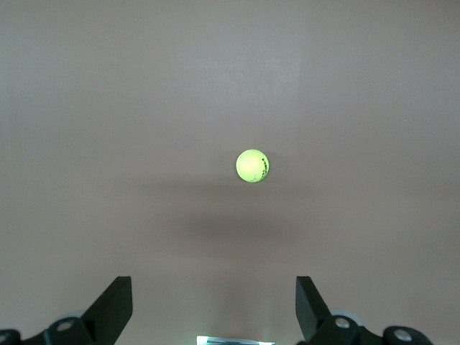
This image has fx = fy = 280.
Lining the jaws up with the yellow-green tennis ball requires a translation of 5.1cm to the right and 4.9cm up.
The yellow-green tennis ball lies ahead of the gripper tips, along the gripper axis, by 38.6cm.
